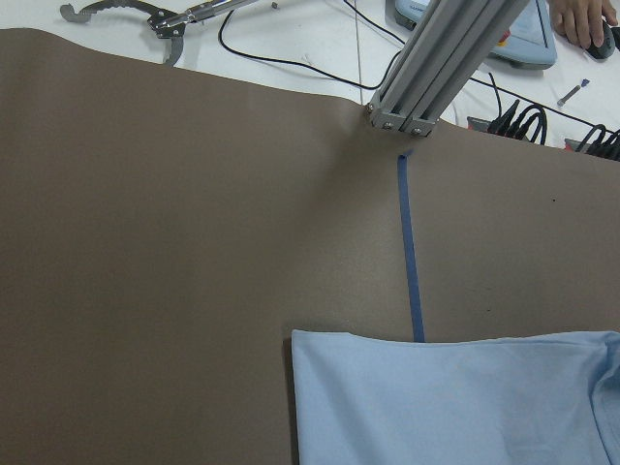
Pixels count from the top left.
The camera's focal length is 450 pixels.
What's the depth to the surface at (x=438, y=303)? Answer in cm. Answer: Roughly 39.9 cm from the viewpoint.
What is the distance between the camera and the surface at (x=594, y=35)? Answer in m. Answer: 0.841 m or so.
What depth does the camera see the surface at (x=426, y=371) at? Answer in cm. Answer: I'd estimate 36.6 cm.
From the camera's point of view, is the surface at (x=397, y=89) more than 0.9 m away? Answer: no
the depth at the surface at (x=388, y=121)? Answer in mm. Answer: Maybe 461 mm.
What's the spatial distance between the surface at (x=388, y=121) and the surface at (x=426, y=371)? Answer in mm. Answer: Close to 246 mm.
